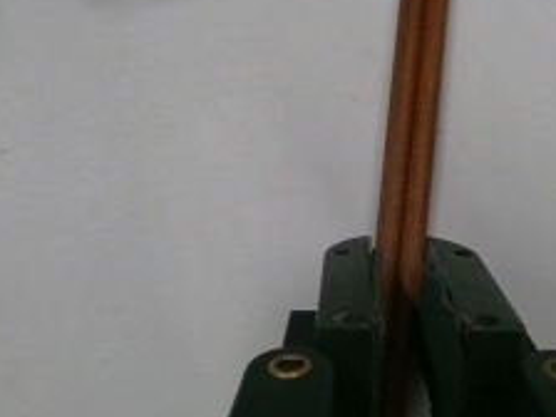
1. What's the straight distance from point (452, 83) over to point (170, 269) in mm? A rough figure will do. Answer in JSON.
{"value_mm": 84}
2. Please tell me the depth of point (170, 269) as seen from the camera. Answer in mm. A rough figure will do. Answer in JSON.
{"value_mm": 123}
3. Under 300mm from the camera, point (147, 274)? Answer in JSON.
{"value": true}
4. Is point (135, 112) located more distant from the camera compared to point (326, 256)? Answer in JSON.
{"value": true}
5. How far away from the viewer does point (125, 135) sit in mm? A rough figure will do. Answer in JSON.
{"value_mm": 142}
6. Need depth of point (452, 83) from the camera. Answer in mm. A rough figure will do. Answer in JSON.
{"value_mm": 136}
